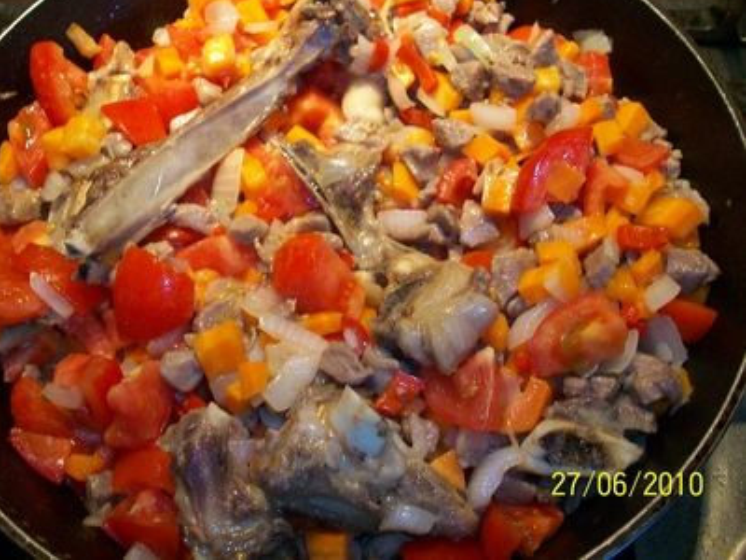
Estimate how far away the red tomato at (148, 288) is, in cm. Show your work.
Edges: (138, 246), (138, 343)
True size: about 3.5 cm
Size in the image = 343 - 246 = 97 px
Focal length: about 830 px
Distance = focal length * true size / size in the image = 830 * 3.5 / 97 = 29.9 cm
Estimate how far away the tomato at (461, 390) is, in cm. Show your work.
Edges: (486, 347), (486, 431)
True size: about 2.9 cm
Size in the image = 431 - 347 = 84 px
Distance = focal length * true size / size in the image = 830 * 2.9 / 84 = 28.7 cm
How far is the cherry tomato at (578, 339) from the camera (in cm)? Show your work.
Edges: (529, 360), (624, 320)
True size: about 3.5 cm
Size in the image = sqrt((624 - 529)^2 + (360 - 320)^2) = 103 px
Distance = focal length * true size / size in the image = 830 * 3.5 / 103 = 28.2 cm
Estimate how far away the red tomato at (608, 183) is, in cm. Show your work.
Edges: (599, 158), (599, 215)
True size: about 2.2 cm
Size in the image = 215 - 158 = 57 px
Distance = focal length * true size / size in the image = 830 * 2.2 / 57 = 32.0 cm
